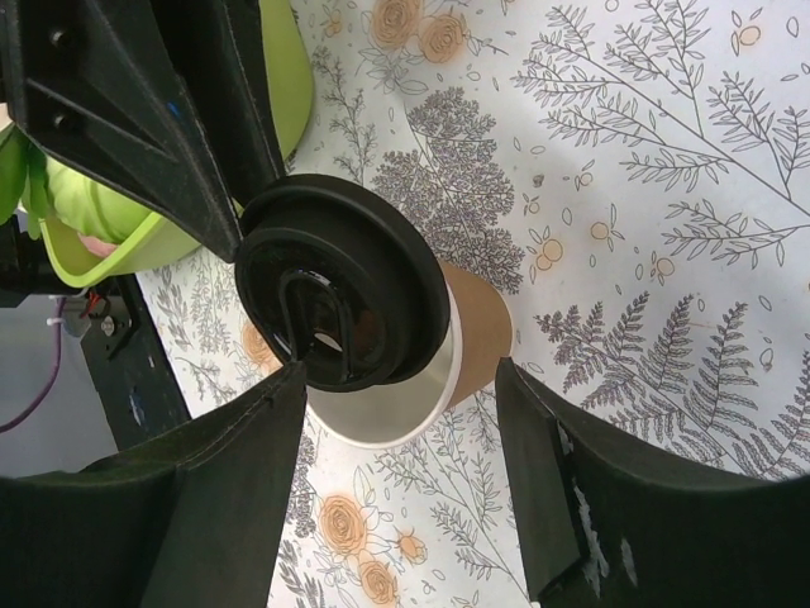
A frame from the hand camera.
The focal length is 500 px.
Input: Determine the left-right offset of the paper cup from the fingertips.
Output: 0.4 inches left.
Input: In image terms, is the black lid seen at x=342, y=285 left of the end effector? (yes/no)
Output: yes
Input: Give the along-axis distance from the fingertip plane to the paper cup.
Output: Estimated 0.8 inches.
